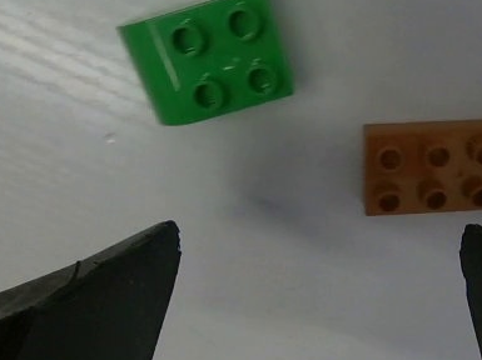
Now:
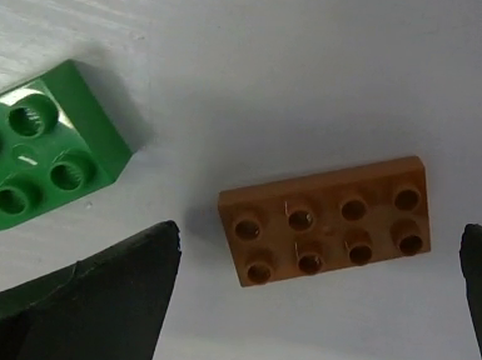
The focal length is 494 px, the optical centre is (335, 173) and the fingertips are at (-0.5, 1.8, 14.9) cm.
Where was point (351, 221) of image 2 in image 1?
[481, 166]
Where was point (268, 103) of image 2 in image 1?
[426, 50]
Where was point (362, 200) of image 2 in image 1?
out of view
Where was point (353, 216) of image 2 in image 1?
out of view
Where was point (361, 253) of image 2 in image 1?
out of view
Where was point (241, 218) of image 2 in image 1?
[388, 147]
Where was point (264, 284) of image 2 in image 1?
[390, 215]
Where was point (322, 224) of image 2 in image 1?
[454, 165]
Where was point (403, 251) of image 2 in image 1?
out of view
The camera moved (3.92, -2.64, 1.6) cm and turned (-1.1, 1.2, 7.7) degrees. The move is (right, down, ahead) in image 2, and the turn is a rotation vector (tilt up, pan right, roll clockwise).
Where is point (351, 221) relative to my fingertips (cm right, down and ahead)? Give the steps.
Match in image 1: (481, 166)
Lens distortion: small
Without the rotation = (481, 166) rotated by (1.1, -1.2, -7.7) degrees = (467, 138)
Disparity in x = 467 - 351 = 116 px
Pixels from centre = 467 - 335 = 132 px
Depth = (focal length * move right - pixels from centre * move ahead) / disparity = (494 * 3.92 - 132 * 1.6) / 116 = (1936.48 - 211.2) / 116 = 1725.28 / 116 = 14.9 cm
Right of the camera = (x - centre x) * depth / focal length = (351 - 335) * 14.9 / 494 = 0.5 cm
Down from the camera = (y - centre y) * depth / focal length = (221 - 173) * 14.9 / 494 = 1.4 cm
Offset = (right, down, depth) - fingertips = (0.5, 1.4, 14.9) - (-0.5, 1.8, 14.9) = (1.0, -0.4, 0.0) cm
Is that point where the fingertips would close? yes
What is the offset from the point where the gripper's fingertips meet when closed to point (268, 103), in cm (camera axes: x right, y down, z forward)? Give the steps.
Match in image 1: (426, 50)
Lens distortion: small
Without the rotation = (426, 50) rotated by (1.1, -1.2, -7.7) degrees = (398, 30)
Disparity in x = 398 - 268 = 130 px
Pixels from centre = 398 - 335 = 63 px
Depth = (focal length * move right - pixels from centre * move ahead) / disparity = (494 * 3.92 - 63 * 1.6) / 130 = (1936.48 - 100.8) / 130 = 1835.68 / 130 = 14.1 cm
Right of the camera = (x - centre x) * depth / focal length = (268 - 335) * 14.1 / 494 = -1.9 cm
Down from the camera = (y - centre y) * depth / focal length = (103 - 173) * 14.1 / 494 = -2.0 cm
Offset = (right, down, depth) - fingertips = (-1.9, -2.0, 14.1) - (-0.5, 1.8, 14.9) = (-1.4, -3.8, -0.8) cm
Is that point where the fingertips would close? no
